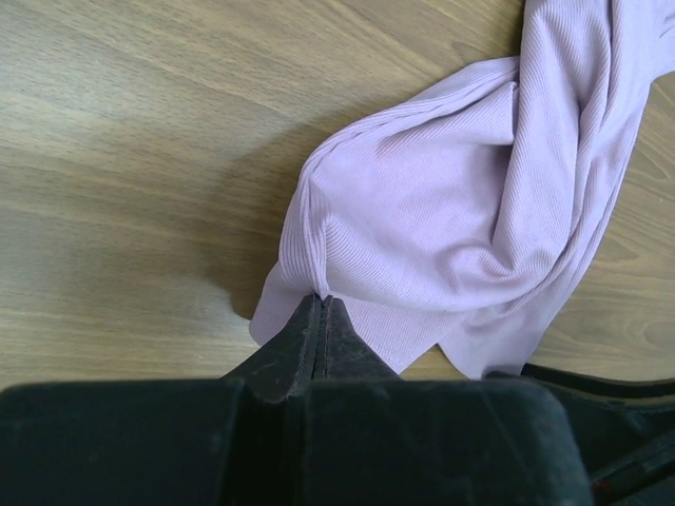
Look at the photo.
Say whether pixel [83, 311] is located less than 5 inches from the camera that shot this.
no

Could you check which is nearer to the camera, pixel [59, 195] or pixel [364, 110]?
pixel [59, 195]

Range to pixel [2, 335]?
around 6.3 inches

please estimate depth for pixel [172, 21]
around 6.4 inches

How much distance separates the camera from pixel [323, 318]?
around 4.6 inches

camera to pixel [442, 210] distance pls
around 9.0 inches

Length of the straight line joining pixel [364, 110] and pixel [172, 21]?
around 3.7 inches

